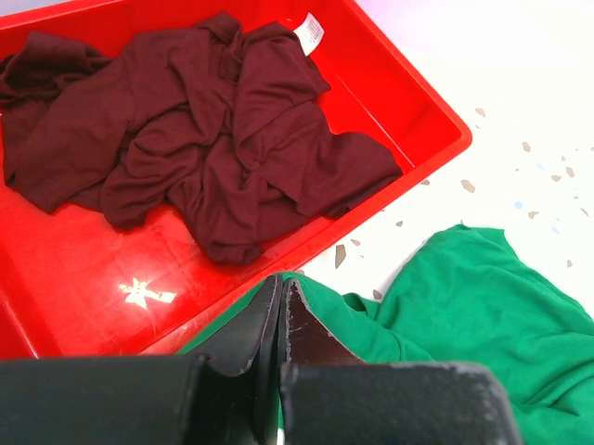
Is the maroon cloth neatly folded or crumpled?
The maroon cloth is crumpled.

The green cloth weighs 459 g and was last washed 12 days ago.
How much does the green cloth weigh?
The green cloth weighs 459 g.

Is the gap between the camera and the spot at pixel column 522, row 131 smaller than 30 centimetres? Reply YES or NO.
NO

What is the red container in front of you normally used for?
It is normally used for holding or storing things.

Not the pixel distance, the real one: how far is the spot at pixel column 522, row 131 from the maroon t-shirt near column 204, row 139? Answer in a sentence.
I get 43.1 centimetres.

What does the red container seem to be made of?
It seems to be made of shiny plastic.

